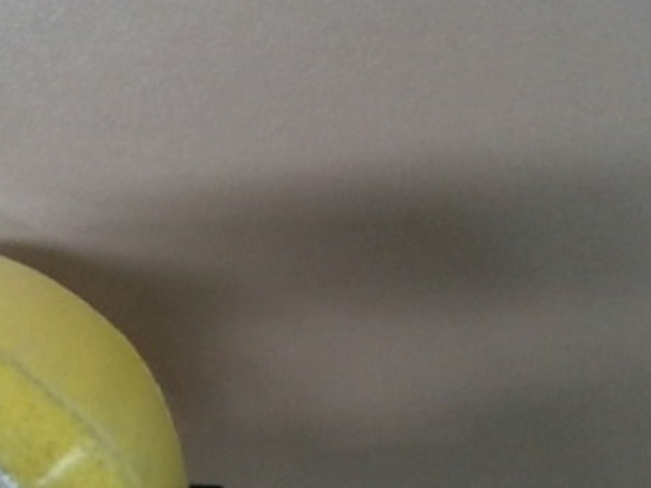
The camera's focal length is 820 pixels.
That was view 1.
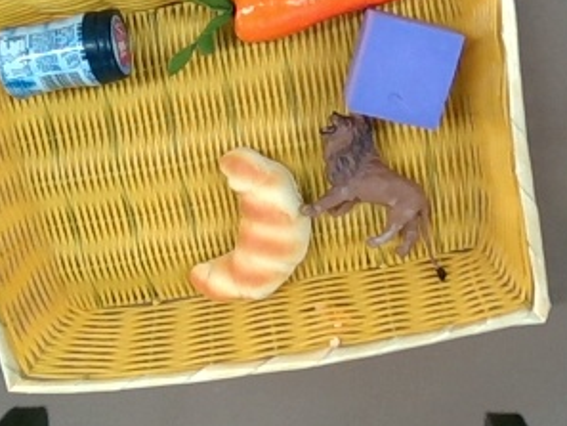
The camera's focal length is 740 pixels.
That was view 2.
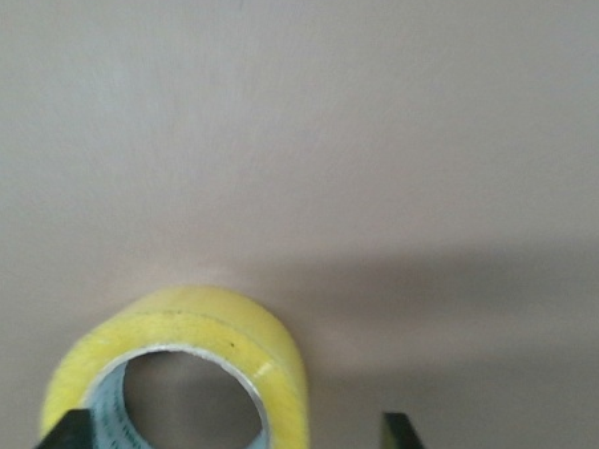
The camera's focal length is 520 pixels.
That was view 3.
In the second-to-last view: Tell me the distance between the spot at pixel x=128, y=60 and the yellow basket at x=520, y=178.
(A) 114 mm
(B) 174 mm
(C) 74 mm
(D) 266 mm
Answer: D
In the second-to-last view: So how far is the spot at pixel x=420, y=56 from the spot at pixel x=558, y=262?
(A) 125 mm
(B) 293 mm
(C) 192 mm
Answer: C
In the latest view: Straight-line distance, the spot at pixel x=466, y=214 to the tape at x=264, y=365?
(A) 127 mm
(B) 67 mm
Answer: A
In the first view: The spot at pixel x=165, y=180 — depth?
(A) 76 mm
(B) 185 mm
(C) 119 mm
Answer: B
